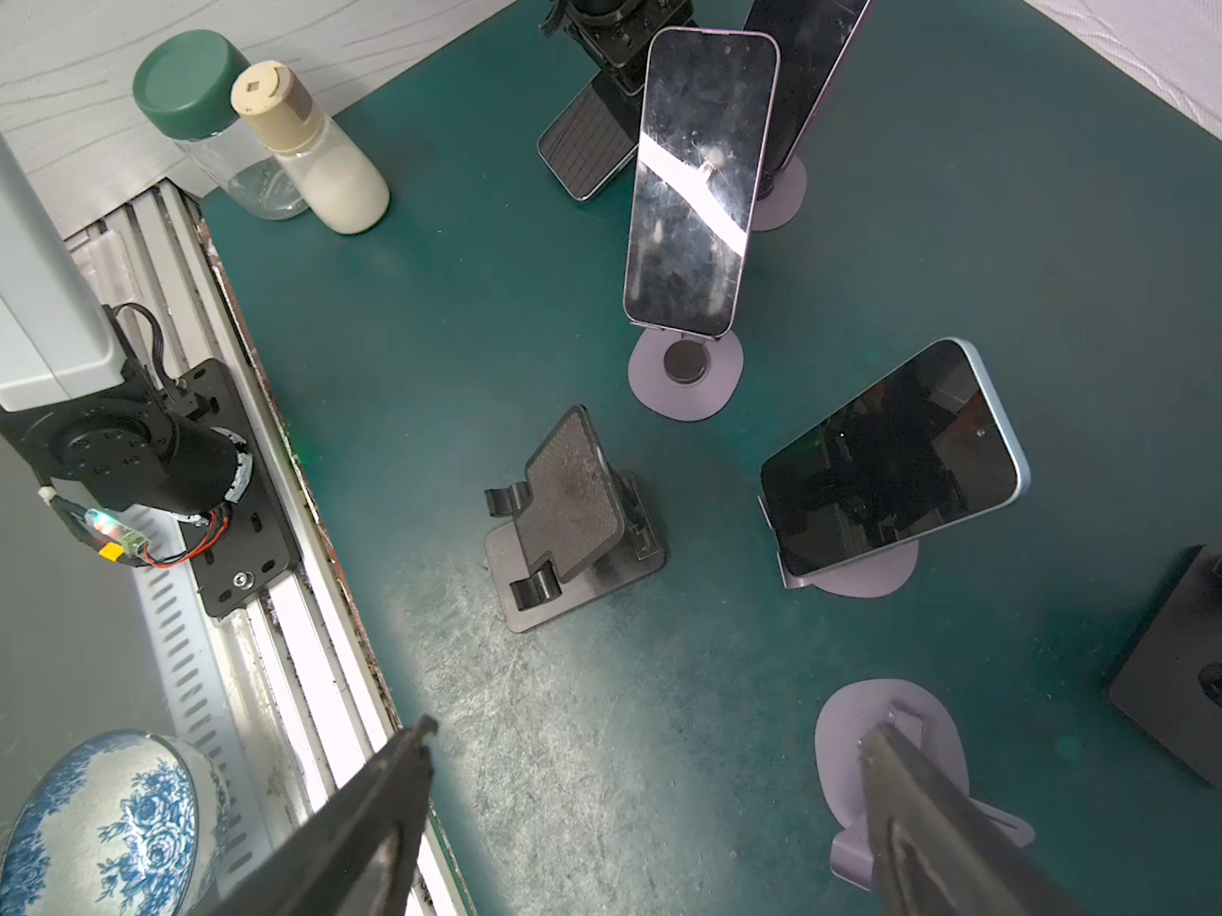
Suppose a half-photo thumbnail must include the blue-edged phone. Which half, right or left, should it show?
A: left
B: right
B
If a hook dragged the blue-edged phone horizontally until it lined up with the picture's centre, would it move left or right?
A: right
B: left
B
